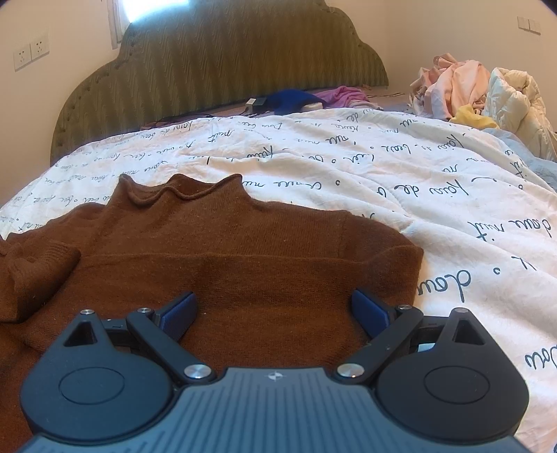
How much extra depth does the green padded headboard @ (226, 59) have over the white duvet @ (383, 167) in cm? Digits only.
71.6
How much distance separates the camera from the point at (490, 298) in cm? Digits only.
11.0
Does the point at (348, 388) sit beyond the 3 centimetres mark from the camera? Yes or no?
yes
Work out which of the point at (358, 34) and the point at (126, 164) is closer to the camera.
point at (126, 164)
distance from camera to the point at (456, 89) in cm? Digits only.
48.6
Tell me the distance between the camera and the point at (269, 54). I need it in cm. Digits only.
107.9
